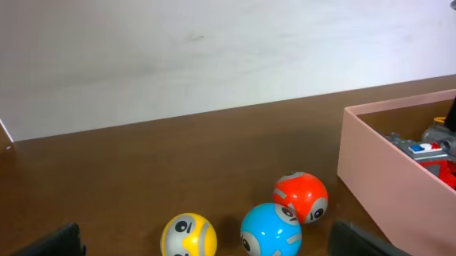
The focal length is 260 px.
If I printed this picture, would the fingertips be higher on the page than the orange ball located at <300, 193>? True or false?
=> False.
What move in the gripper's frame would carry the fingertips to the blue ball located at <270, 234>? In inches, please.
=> The TCP reaches the blue ball located at <270, 234> after a tool-frame translation of 2.2 in right, 4.1 in down and 4.0 in forward.
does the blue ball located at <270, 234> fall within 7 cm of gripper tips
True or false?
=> False
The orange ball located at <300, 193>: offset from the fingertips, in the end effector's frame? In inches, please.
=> Go 3.8 in right, 3.7 in down and 5.9 in forward.
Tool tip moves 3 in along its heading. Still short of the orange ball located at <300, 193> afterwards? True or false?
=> True
